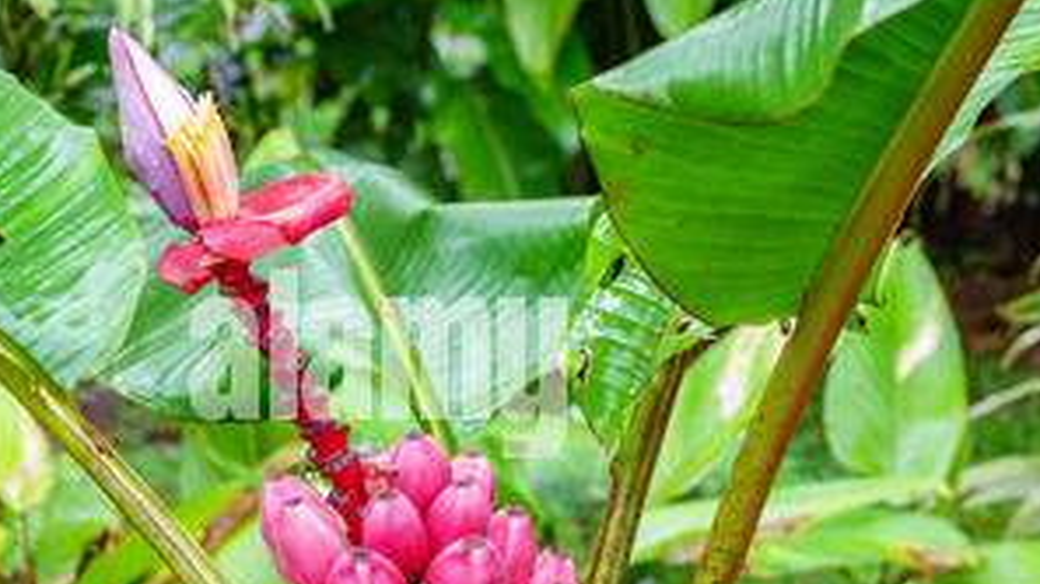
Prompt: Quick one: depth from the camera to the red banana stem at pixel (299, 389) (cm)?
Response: It's 85.7 cm away.

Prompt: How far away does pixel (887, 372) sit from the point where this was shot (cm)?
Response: Estimated at 159.2 cm.

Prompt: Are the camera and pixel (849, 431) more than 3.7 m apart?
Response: No.

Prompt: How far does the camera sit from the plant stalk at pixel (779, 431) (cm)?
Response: I'd estimate 89.2 cm.

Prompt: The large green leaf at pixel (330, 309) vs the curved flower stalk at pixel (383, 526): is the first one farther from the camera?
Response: Yes.

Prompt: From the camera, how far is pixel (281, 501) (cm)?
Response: Approximately 89.3 cm.

